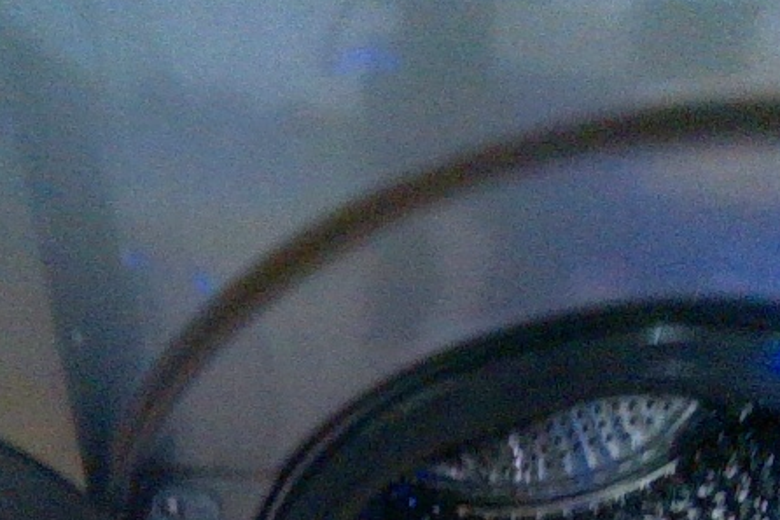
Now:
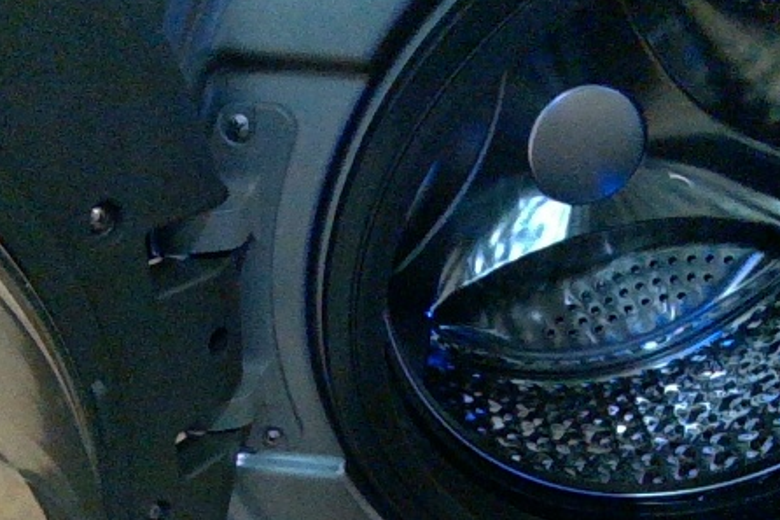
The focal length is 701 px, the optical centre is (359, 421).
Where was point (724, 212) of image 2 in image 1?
hidden
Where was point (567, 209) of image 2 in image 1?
hidden
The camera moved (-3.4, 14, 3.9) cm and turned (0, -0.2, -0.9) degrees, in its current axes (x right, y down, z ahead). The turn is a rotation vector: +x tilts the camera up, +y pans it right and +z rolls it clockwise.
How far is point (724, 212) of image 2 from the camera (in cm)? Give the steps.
In image 1: hidden, so can't triangulate
Estimated depth ~ 69.6 cm
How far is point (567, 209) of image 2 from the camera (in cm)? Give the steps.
In image 1: hidden, so can't triangulate
Estimated depth ~ 71.6 cm
